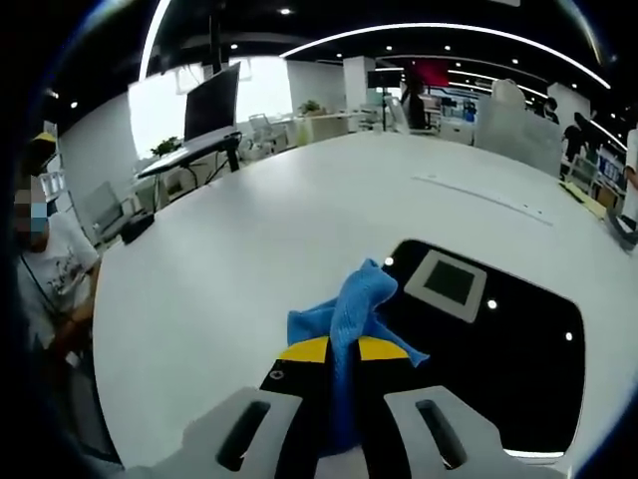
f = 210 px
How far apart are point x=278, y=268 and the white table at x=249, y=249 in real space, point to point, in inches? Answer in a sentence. The straight-line distance between point x=278, y=268 and the white table at x=249, y=249 is 2.1 inches.
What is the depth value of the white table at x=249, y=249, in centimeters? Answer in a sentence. The white table at x=249, y=249 appears at a camera distance of 22.8 centimeters.
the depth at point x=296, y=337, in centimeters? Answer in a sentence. Point x=296, y=337 has a depth from the camera of 12.5 centimeters.
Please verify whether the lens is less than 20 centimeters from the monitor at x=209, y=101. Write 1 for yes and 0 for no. 0
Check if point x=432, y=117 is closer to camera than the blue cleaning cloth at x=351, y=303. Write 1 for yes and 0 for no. 0
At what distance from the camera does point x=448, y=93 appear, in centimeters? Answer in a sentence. Relative to the camera, point x=448, y=93 sits at a depth of 474.6 centimeters.
